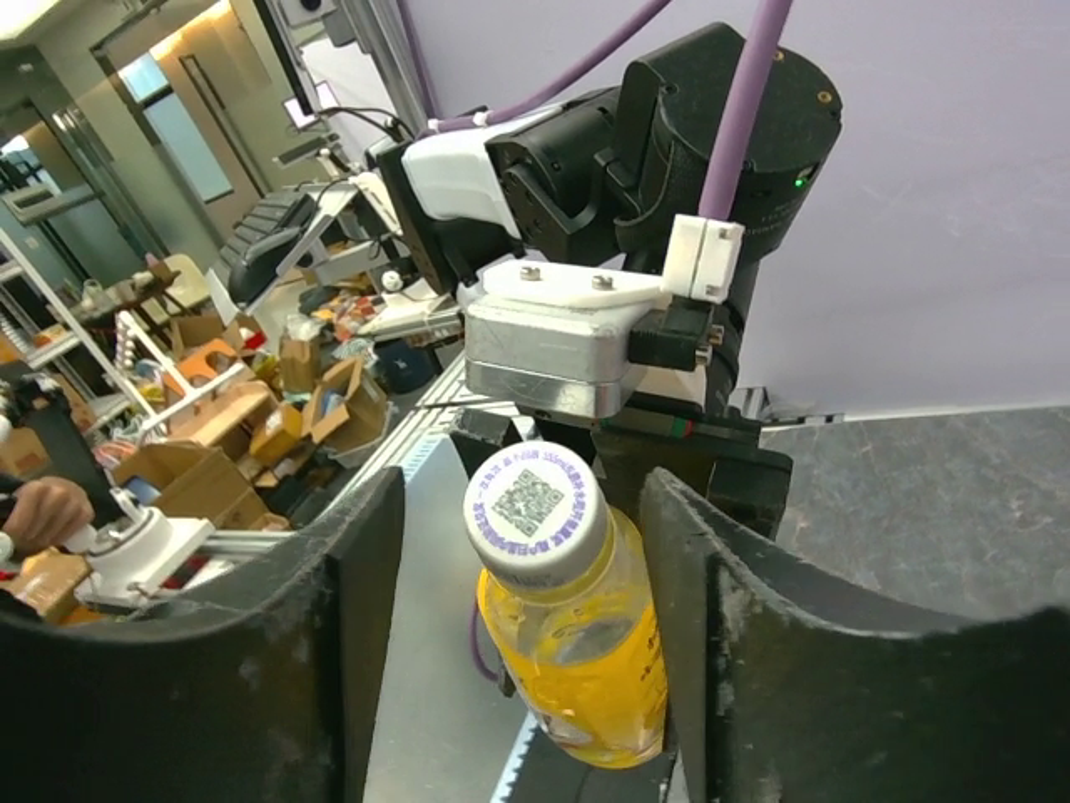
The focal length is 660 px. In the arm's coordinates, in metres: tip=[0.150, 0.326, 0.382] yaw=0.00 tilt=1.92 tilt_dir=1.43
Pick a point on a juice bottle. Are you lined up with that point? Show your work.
Juice bottle: pixel (565, 606)
Spot straight below the gripper: (522, 481)
Error right in the picture ≈ 0.000 m
Error up in the picture ≈ -0.012 m
Picture right, in the arm's axes = (cos(yaw), sin(yaw)) = (cos(0.00), sin(0.00)) = (1.000, 0.000)
Picture up, in the arm's axes = (-sin(yaw), cos(yaw)) = (0.000, 1.000)
Move = error right · picture right + error up · picture up = 0.000 · (1.000, 0.000) + (-0.012) · (0.000, 1.000) = (0.000, -0.012) m
Target = tip + move = (0.150, 0.326) + (0.000, -0.012) = (0.150, 0.314) m
Distance to move = √(0.000² + (-0.012)²) = 0.012 m
Lined up (within 0.02 m)? 0.012 < 0.02, so yes
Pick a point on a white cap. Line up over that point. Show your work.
White cap: pixel (537, 517)
Spot straight below the gripper: (522, 481)
Error right in the picture ≈ 0.003 m
Error up in the picture ≈ -0.015 m
Picture right, in the arm's axes = (cos(yaw), sin(yaw)) = (cos(0.00), sin(0.00)) = (1.000, 0.000)
Picture up, in the arm's axes = (-sin(yaw), cos(yaw)) = (0.000, 1.000)
Move = error right · picture right + error up · picture up = 0.003 · (1.000, 0.000) + (-0.015) · (0.000, 1.000) = (0.003, -0.015) m
Target = tip + move = (0.150, 0.326) + (0.003, -0.015) = (0.153, 0.311) m
Distance to move = √(0.003² + (-0.015)²) = 0.015 m
Lined up before the move (within 0.02 m)? 0.015 < 0.02, so yes
